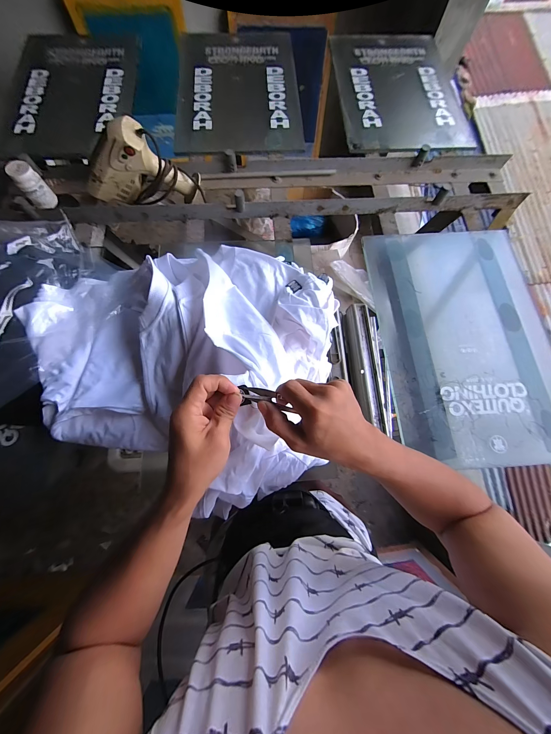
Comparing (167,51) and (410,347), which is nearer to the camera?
(410,347)

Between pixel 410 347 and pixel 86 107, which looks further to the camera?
pixel 86 107

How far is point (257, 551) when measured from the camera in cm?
39.6

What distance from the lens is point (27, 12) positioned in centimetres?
133.6

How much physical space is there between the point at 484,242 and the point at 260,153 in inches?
27.38

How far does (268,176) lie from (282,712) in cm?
99.6

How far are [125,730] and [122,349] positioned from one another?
48.0 centimetres

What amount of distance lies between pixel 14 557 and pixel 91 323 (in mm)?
1441

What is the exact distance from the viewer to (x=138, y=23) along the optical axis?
1.322 meters

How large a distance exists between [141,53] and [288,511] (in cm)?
225.6

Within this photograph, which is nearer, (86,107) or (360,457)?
(360,457)

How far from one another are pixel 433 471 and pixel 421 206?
0.743m

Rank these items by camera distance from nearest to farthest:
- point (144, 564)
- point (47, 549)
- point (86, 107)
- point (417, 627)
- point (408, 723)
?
point (408, 723) → point (417, 627) → point (144, 564) → point (86, 107) → point (47, 549)

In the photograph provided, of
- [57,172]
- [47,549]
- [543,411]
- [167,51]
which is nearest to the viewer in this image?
[543,411]

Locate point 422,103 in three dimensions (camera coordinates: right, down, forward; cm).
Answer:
(50.0, -89.7, 88.8)

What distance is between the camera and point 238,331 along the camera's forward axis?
0.472m

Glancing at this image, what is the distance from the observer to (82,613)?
0.268 meters

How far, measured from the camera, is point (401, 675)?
0.202 m

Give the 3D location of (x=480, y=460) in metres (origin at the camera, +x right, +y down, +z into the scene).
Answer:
(0.447, 0.204, 0.569)

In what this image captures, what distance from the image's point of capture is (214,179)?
2.526 feet

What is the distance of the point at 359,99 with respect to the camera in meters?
0.884

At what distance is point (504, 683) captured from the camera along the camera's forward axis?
0.174 meters

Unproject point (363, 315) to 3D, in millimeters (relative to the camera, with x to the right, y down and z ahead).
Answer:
(388, -229, 1157)
